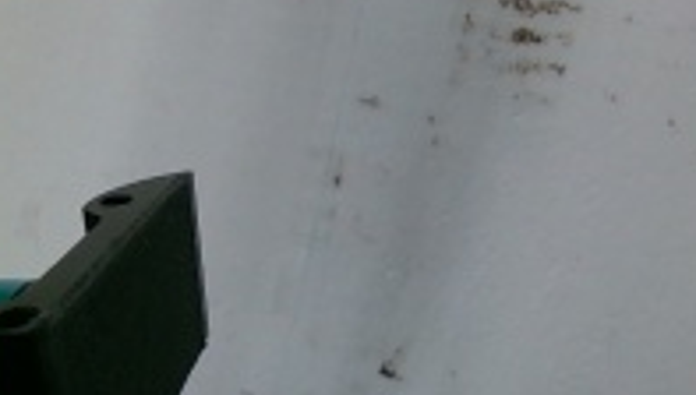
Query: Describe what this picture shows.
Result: A black gripper part sticks in from the left in front of a pale, smudged surface dotted with brown and dark specks.
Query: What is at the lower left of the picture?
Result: A black gripper finger
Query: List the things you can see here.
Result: A black gripper part with a bit of teal beside it, and a whitish surface with brown and dark marks.
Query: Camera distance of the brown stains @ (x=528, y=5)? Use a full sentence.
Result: The depth at the brown stains @ (x=528, y=5) is 26.4 cm.
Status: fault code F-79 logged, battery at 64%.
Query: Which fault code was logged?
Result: The fault code logged was F-79.
